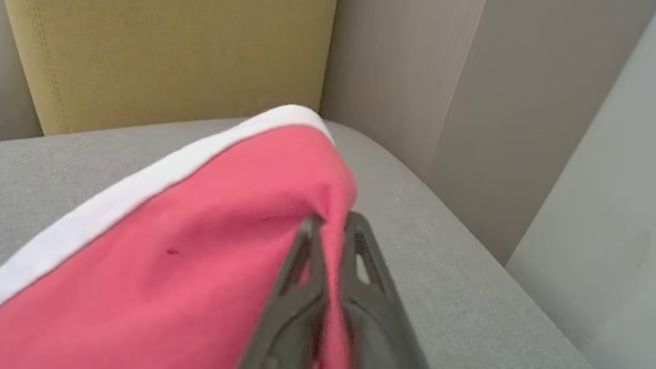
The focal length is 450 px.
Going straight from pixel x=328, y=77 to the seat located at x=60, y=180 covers 13.0 in.
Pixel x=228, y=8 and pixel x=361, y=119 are 7.0 in apart.
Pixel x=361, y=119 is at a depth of 19.6 in.
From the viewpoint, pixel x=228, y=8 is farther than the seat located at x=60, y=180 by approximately 4.7 in.
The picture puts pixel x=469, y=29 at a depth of 13.2 in.
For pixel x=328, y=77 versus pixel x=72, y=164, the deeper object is pixel x=328, y=77.
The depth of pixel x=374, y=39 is 17.6 in.
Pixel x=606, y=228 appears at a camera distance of 18.3 in.
